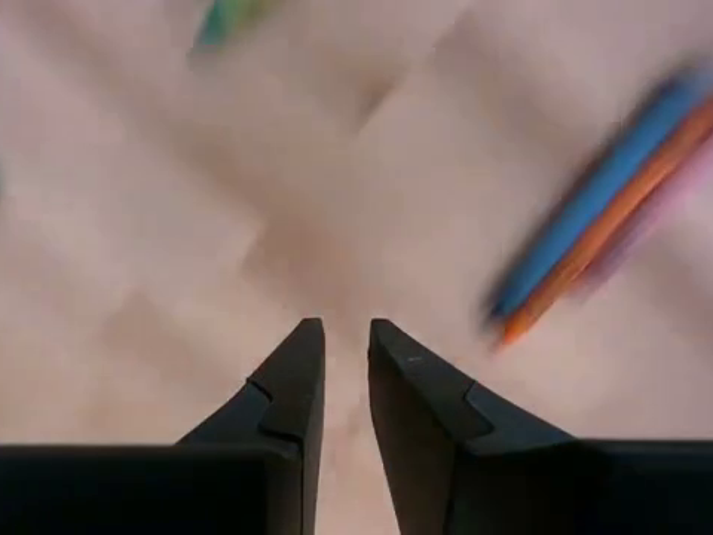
(1) Which is farther out, the point at (566,287) or the point at (538,37)? Tell me briefly.
Solution: Farther: the point at (566,287)
(2) the depth at the point at (560,280)? Tell me briefly.
Solution: Estimated at 155 millimetres.
(3) Who is nearer to the camera, the point at (127,283) or the point at (143,73)? Answer in a sentence.
Solution: The point at (143,73) is closer to the camera.
(4) I need to know: is the point at (565,61) over 60 millimetres from the camera? Reply YES or NO.
Solution: YES
(5) I'm wondering how far the point at (560,280) is from the point at (143,73). Tell me briefly.
Solution: Roughly 139 millimetres.
(6) Kindly provide the distance between the point at (565,61) and the point at (538,37). Tell me briefly.
Solution: approx 10 millimetres
